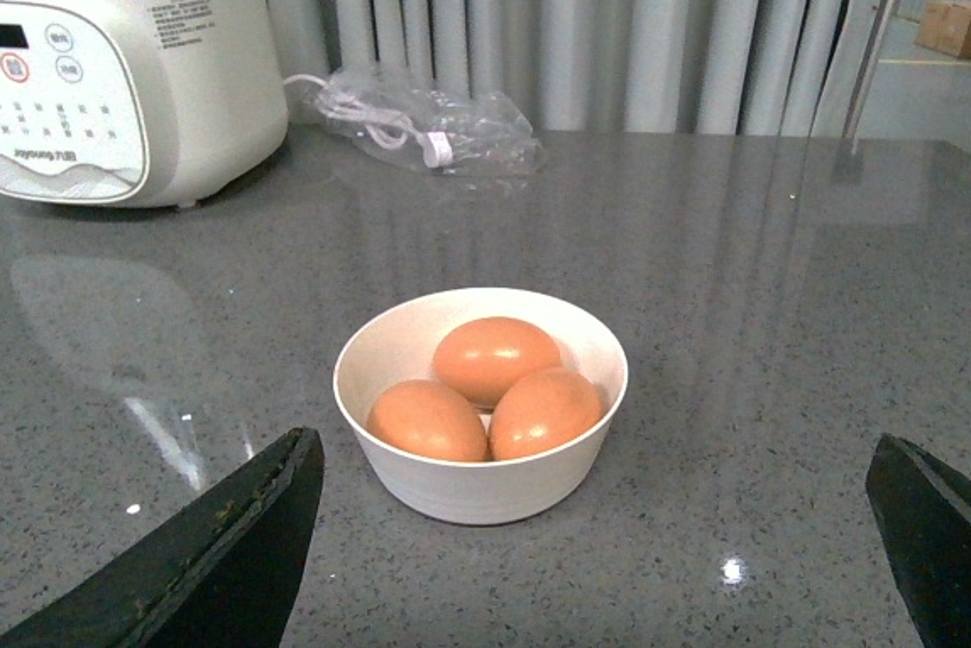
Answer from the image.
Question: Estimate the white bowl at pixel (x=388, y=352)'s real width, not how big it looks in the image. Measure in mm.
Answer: 110

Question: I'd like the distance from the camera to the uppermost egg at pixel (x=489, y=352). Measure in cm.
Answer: 29.6

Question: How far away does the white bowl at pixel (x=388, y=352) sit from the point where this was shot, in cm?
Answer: 30.1

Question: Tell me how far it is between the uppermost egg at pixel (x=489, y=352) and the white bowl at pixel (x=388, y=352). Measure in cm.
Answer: 4.6

